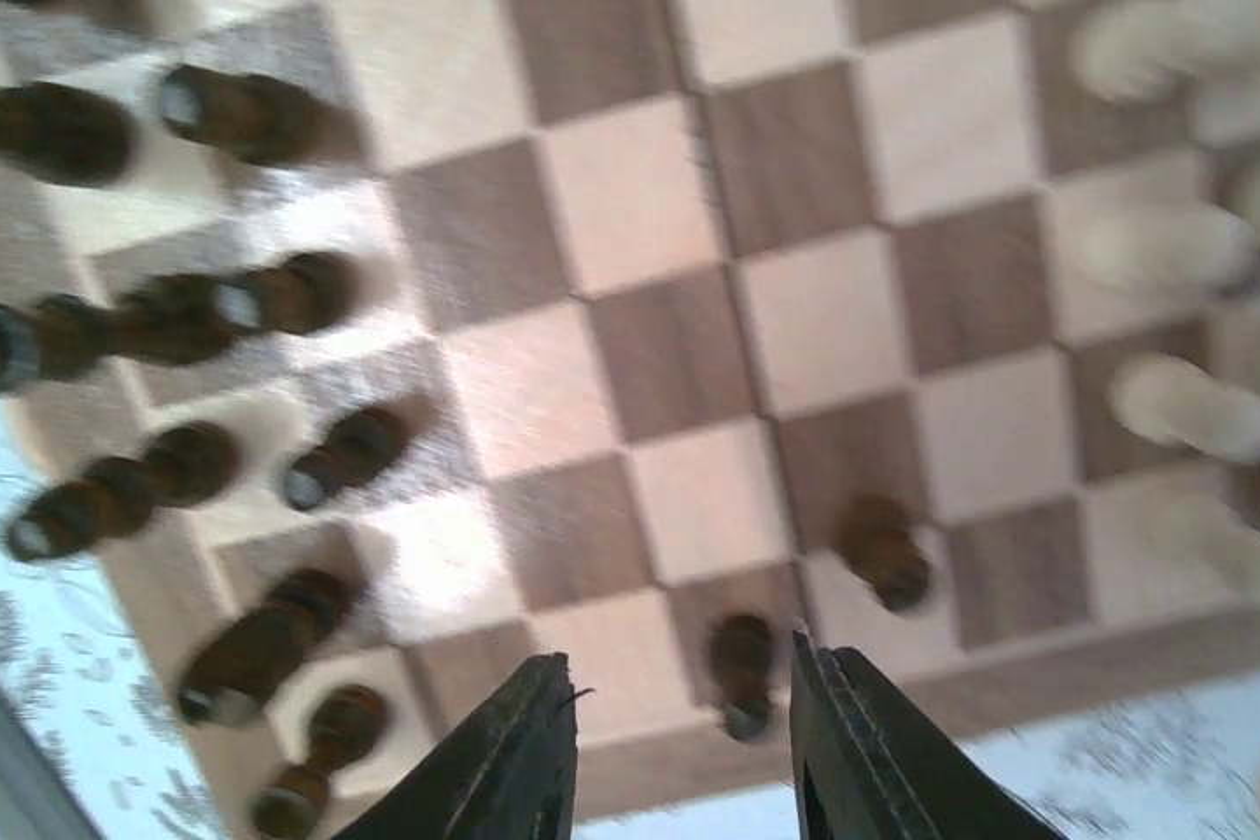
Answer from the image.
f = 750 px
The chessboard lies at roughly 0.139m from the camera.
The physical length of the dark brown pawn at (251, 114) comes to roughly 0.026m.
